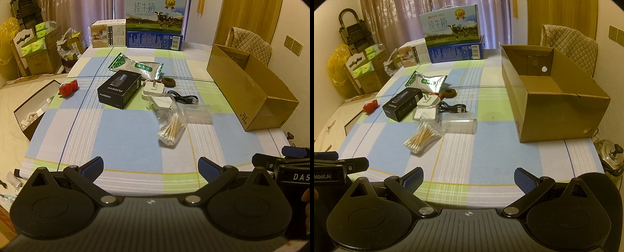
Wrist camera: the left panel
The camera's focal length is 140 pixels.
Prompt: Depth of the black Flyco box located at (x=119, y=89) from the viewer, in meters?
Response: 0.362 meters or so.

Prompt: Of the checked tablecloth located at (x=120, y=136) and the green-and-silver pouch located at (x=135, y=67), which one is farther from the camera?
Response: the green-and-silver pouch

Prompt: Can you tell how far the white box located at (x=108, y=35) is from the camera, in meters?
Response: That's 0.608 meters.

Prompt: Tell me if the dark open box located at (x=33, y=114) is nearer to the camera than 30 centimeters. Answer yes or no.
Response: no

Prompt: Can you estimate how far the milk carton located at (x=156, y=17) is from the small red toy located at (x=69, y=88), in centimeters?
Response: About 49.8 centimeters.

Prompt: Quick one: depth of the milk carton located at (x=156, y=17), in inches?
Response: The milk carton located at (x=156, y=17) sits about 21.3 inches away.

